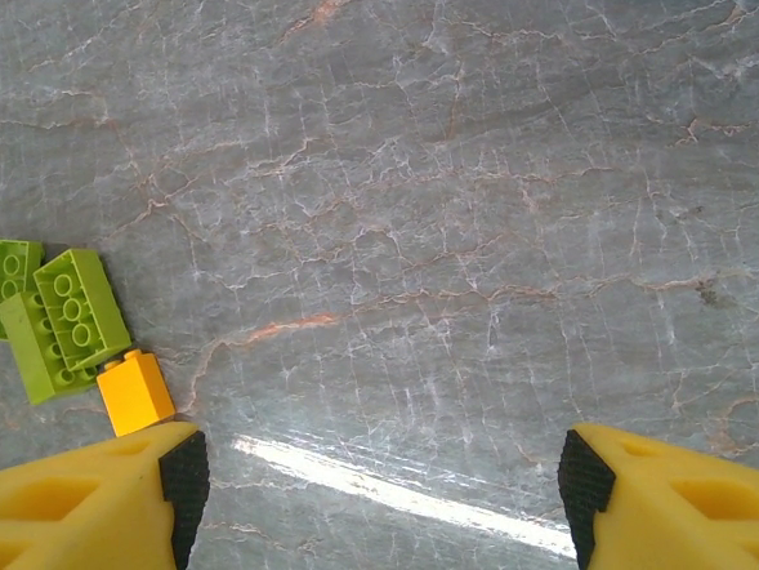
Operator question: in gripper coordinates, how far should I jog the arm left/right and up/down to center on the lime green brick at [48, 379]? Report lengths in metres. 0.188 left, 0.113 down
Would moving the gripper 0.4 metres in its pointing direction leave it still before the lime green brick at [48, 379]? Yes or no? No
